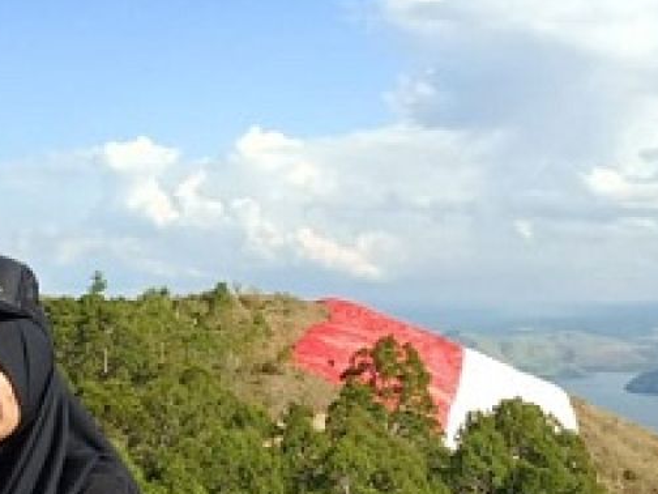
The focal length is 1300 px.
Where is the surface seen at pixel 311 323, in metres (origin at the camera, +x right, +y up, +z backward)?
(-0.59, -2.71, -46.02)

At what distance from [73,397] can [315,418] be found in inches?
1285

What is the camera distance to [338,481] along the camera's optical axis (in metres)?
23.9

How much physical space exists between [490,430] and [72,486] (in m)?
27.9

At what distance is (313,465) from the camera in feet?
80.3

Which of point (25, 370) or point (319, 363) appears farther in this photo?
point (319, 363)

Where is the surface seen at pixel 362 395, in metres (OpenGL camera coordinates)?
(0.87, -3.87, -33.84)

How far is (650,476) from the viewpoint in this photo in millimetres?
43603

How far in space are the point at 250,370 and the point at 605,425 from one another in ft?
51.7

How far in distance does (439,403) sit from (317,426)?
304 inches

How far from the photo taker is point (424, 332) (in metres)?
48.3

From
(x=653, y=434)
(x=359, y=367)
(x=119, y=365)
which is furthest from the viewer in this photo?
(x=653, y=434)

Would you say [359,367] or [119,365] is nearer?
[119,365]

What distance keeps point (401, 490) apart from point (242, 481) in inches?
120

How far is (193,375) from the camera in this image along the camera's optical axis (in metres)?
28.8

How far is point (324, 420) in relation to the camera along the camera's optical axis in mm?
34156

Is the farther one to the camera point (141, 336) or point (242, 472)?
point (141, 336)

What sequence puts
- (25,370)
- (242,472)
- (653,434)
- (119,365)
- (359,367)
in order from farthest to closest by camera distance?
(653,434)
(359,367)
(119,365)
(242,472)
(25,370)

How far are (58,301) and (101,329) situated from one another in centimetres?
280

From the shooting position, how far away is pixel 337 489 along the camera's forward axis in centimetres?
2385

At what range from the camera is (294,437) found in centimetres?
2631

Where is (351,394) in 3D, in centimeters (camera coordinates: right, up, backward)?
(60, -379, -3347)

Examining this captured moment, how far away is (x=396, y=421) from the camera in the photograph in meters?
34.2
